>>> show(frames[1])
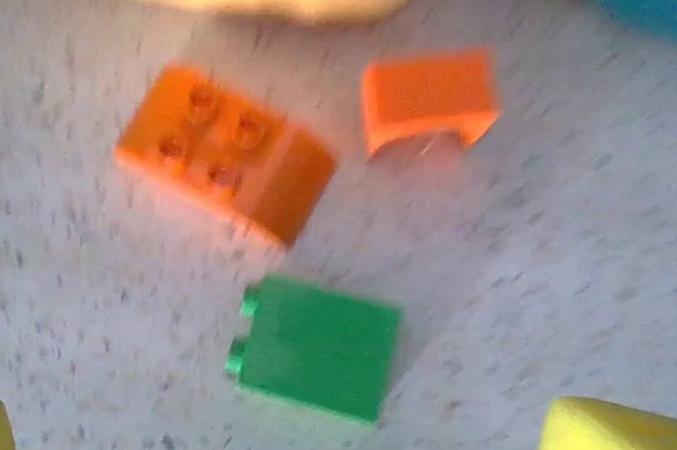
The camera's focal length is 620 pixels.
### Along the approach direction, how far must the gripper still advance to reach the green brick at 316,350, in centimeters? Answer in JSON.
{"result_cm": 6.1}

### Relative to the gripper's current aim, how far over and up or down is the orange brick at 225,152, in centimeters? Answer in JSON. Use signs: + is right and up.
{"right_cm": -1.3, "up_cm": 0.9}

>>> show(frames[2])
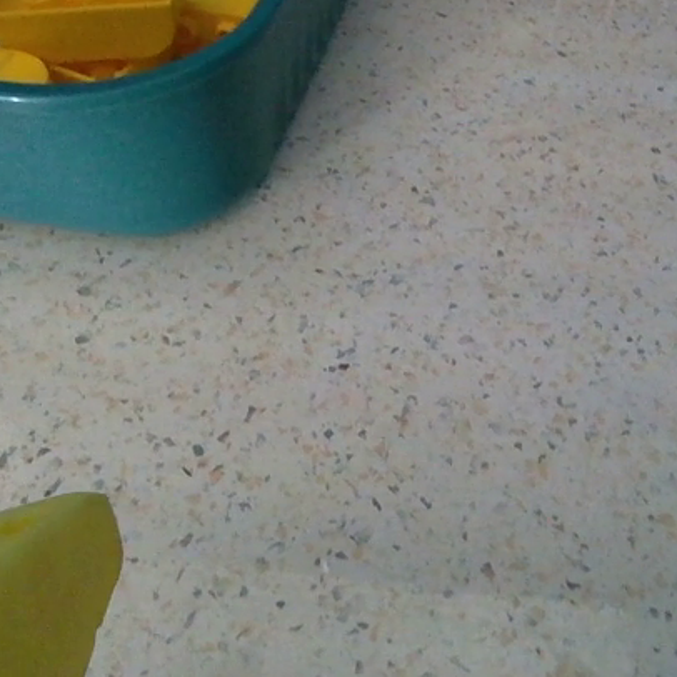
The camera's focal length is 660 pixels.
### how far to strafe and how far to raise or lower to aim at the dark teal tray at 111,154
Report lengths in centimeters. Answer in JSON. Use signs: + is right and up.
{"right_cm": -8.3, "up_cm": 2.9}

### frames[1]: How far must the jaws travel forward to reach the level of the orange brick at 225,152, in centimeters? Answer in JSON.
{"result_cm": 9.2}

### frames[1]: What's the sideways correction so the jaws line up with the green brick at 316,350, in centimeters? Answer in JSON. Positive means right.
{"right_cm": 1.2}

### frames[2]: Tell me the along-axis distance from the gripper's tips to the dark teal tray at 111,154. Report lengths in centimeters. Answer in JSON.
{"result_cm": 9.4}

